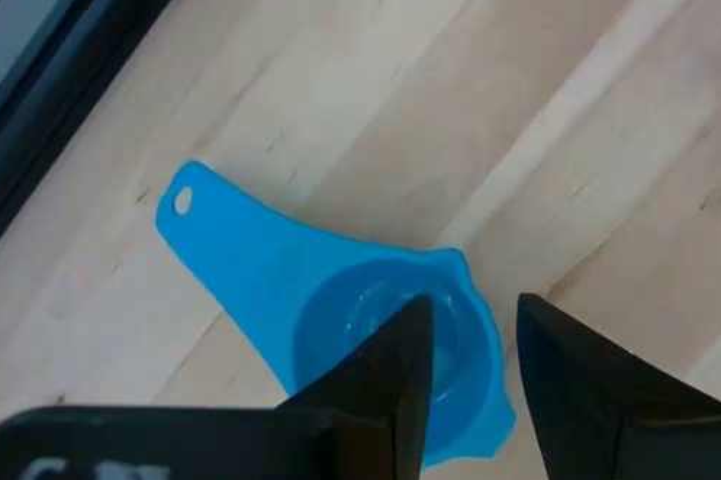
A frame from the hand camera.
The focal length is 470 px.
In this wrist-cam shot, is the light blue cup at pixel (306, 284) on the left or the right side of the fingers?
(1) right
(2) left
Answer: (2) left
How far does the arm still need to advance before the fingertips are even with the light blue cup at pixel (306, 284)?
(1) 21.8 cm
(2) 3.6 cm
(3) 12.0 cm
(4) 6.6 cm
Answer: (2) 3.6 cm
